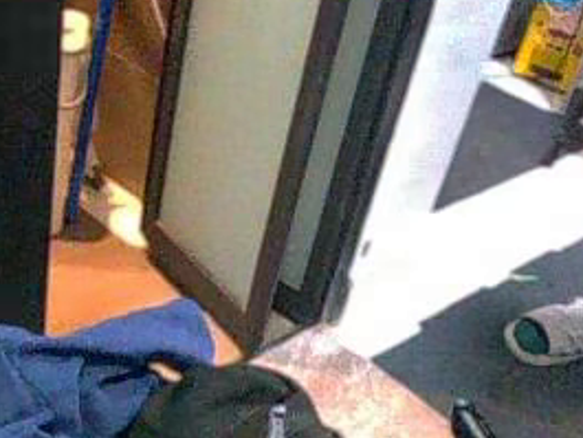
Does the camera see the surface at (410,238) at a greater distance than the surface at (399,45)?
yes
Estimate the real-world distance between the surface at (320,243) and the surface at (203,122). (in metres)
Somewhere around 0.23 meters.
The surface at (276,269) — depth? (in metres)
The surface at (276,269) sits about 1.20 meters away.
What distance separates the surface at (179,115) from the camera? (in metres)
Roughly 1.28 meters.
Please report the distance between the lens and the surface at (203,122). (in metres)
Looks like 1.25 meters.
